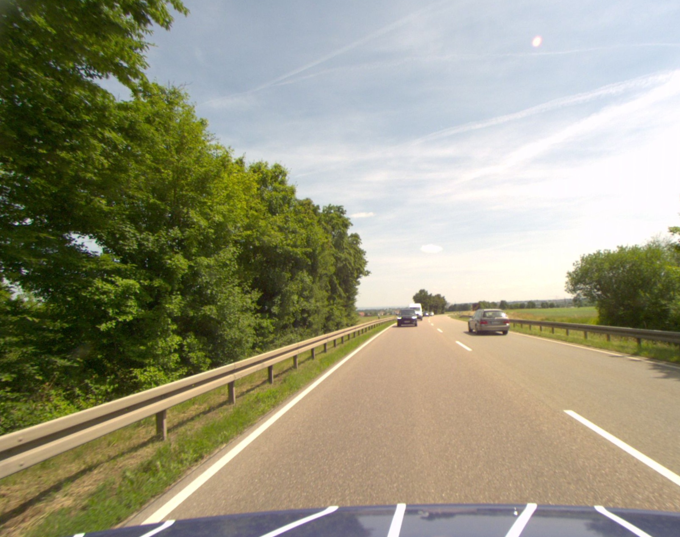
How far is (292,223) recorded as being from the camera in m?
15.2

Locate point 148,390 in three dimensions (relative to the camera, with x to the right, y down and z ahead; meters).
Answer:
(-3.99, 2.64, 8.76)

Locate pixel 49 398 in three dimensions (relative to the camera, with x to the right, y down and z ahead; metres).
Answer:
(-5.28, 2.46, 7.91)

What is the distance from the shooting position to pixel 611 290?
95.5 ft

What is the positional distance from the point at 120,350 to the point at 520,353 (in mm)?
11603

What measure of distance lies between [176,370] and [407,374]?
5.85 meters

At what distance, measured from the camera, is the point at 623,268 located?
90.3 ft

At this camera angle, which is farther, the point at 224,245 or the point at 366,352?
the point at 366,352

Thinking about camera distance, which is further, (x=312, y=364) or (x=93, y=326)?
(x=312, y=364)

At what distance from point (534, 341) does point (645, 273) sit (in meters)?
20.1

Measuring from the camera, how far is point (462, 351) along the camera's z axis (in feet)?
44.6

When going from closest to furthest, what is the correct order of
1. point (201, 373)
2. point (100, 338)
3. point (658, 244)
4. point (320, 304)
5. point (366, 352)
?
point (100, 338) → point (201, 373) → point (366, 352) → point (320, 304) → point (658, 244)

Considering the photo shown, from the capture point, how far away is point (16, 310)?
31.5 ft

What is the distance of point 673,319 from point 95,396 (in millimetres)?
34384

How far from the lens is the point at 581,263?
32.8 metres

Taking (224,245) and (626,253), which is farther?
(626,253)

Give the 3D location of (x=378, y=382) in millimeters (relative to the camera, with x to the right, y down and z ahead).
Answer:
(914, 2633, 8665)

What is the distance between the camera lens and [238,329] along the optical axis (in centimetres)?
1125

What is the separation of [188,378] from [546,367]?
9.71 meters

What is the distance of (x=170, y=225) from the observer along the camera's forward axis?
449 inches

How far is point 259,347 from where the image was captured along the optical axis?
14.7 meters

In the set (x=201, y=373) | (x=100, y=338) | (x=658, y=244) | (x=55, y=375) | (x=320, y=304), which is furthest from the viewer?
(x=658, y=244)

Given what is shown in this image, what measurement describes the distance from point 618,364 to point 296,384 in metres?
8.63
